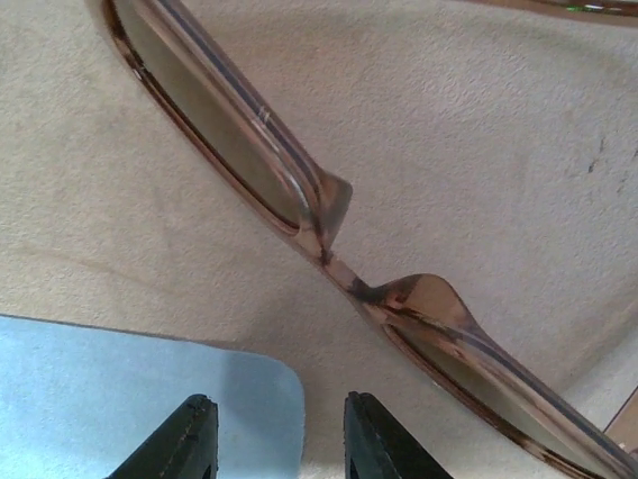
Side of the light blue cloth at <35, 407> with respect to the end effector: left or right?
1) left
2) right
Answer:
1) left
